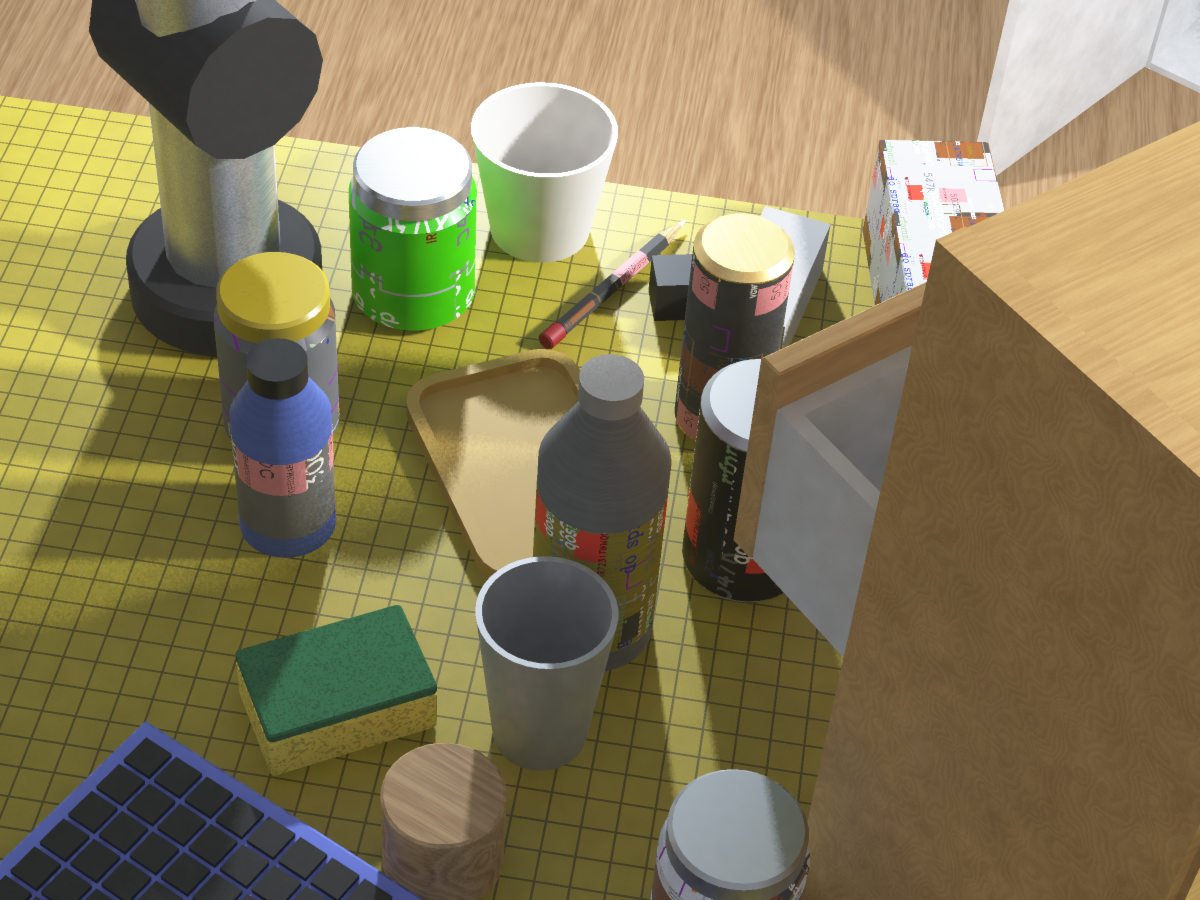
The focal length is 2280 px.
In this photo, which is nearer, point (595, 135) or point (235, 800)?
point (235, 800)

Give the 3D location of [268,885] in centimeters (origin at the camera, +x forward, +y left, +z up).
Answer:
(104.7, 15.2, -20.0)

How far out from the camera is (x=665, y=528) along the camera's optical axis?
122.8 cm

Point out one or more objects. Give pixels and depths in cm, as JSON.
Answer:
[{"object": "pencil", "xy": [607, 288], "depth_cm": 133.8}, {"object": "cup", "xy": [547, 631], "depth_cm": 111.5}]

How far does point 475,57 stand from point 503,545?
1.54 metres

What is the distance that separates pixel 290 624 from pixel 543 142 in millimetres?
366

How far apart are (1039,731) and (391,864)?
0.35 metres

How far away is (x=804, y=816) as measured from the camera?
962 millimetres

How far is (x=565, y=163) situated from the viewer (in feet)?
4.54

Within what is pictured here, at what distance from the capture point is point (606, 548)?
1088 millimetres

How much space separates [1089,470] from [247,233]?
25.03 inches

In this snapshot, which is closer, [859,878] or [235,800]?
[859,878]

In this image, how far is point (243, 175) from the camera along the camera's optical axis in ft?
4.04

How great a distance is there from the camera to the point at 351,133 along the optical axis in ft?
8.39

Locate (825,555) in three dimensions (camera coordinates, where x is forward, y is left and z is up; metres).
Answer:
(0.967, -0.096, -0.045)

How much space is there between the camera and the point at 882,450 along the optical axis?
1012mm

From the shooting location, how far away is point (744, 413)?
1.12 metres

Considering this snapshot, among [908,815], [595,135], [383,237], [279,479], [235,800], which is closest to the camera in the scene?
[908,815]
